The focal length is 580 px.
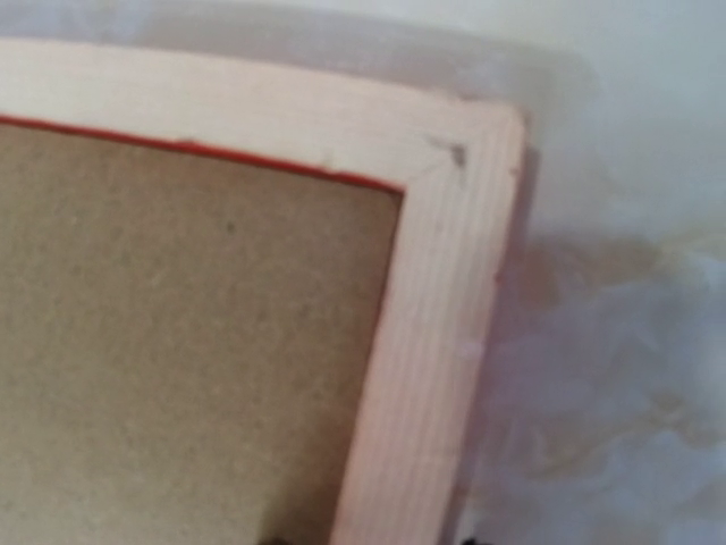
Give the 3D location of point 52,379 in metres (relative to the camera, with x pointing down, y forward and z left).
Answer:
(0.020, 0.102, 0.058)

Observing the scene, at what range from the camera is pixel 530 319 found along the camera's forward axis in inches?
3.94

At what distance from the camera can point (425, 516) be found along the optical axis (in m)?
0.082

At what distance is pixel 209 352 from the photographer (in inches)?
3.85

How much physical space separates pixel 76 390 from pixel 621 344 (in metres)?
0.100

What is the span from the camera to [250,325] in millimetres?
97

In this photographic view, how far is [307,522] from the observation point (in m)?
0.095

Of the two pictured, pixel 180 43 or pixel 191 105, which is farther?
pixel 180 43

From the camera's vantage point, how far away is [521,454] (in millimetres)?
100

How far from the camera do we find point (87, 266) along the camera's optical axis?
10.1 cm

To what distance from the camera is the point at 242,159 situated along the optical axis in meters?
0.094

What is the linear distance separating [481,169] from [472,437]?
0.159ft

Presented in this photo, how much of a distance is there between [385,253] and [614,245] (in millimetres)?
42

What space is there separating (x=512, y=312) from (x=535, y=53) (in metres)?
0.048

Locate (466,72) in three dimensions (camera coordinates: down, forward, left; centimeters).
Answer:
(-3.7, 10.3, -2.0)

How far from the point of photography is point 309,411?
95 mm

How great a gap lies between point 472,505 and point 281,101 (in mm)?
78

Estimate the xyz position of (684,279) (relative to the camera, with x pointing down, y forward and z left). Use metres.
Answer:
(0.001, 0.096, -0.059)

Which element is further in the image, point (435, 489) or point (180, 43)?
point (180, 43)

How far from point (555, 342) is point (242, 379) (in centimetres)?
5.5
